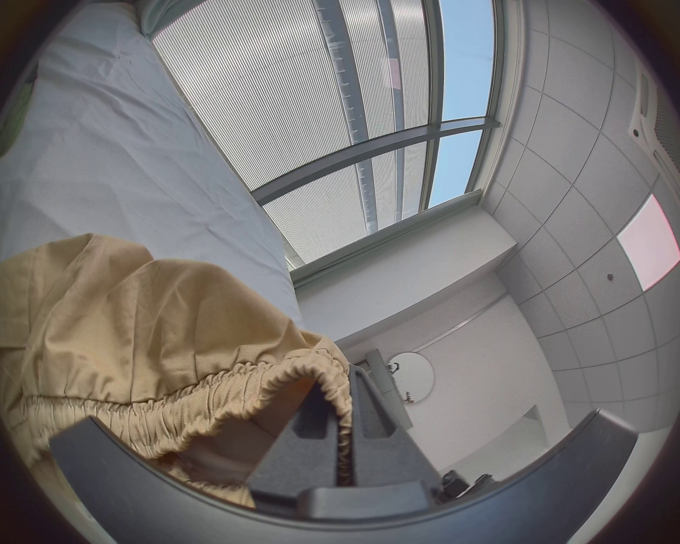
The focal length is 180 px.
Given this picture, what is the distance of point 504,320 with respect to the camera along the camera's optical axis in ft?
6.862

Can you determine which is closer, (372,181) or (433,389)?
(372,181)

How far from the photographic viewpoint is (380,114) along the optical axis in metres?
1.113

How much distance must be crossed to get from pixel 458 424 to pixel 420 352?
1.150 m

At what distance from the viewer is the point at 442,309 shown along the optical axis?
234.4 cm

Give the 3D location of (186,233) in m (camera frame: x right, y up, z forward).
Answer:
(-0.423, 0.107, 0.408)

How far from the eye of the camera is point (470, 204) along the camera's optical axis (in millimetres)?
2171

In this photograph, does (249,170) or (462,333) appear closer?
(249,170)

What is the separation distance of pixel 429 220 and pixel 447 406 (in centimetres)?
239.2

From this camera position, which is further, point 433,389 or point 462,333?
point 462,333

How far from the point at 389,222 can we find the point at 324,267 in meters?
0.936

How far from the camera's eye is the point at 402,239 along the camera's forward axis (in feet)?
6.985

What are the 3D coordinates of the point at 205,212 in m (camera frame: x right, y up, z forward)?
(-0.472, 0.211, 0.538)

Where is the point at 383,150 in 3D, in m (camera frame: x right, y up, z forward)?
(0.343, 0.952, 1.249)

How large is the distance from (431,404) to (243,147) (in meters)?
3.216

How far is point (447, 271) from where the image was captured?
74.20 inches

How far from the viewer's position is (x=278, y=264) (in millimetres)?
1141

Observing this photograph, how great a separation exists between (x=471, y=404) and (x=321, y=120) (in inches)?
134.84

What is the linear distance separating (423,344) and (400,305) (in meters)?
0.877

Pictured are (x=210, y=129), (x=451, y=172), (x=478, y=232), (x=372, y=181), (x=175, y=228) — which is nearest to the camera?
(x=175, y=228)

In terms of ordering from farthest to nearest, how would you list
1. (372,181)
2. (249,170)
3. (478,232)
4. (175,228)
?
(478,232), (372,181), (249,170), (175,228)

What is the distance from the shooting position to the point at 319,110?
0.968 m

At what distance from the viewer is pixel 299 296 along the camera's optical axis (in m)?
2.048
